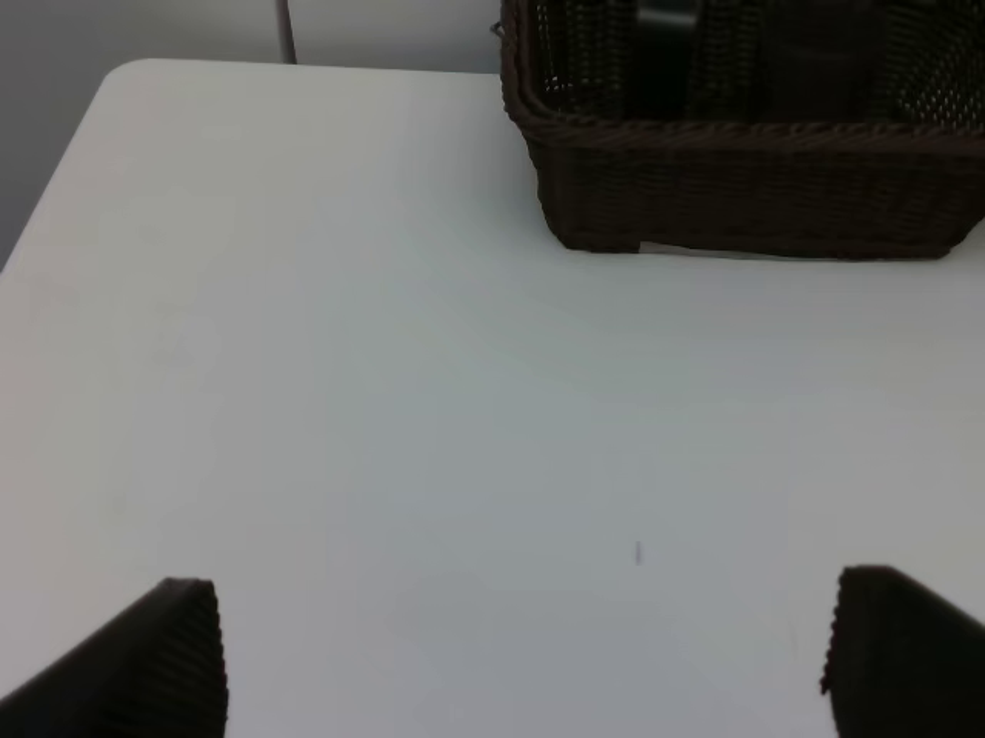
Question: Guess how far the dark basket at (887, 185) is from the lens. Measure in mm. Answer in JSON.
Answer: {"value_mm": 481}

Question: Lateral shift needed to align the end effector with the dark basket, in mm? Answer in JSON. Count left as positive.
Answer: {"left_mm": -196}

